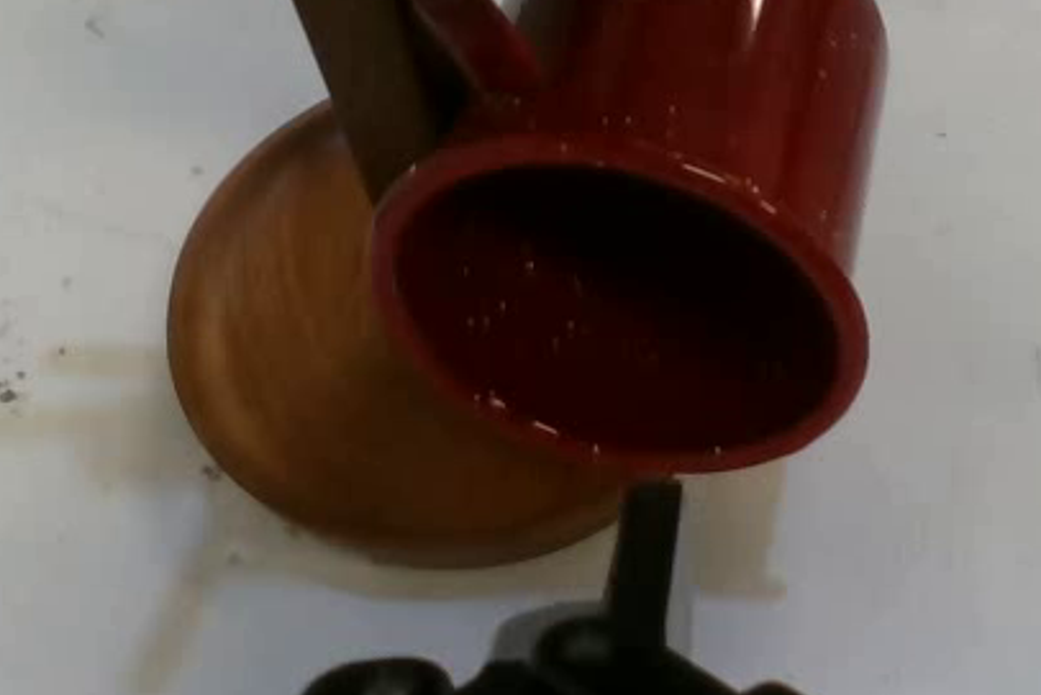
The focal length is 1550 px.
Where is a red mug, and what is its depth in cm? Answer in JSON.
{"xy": [619, 257], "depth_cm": 36.2}
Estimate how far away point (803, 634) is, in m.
0.353
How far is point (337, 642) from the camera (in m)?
0.358
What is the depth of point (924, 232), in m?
0.419
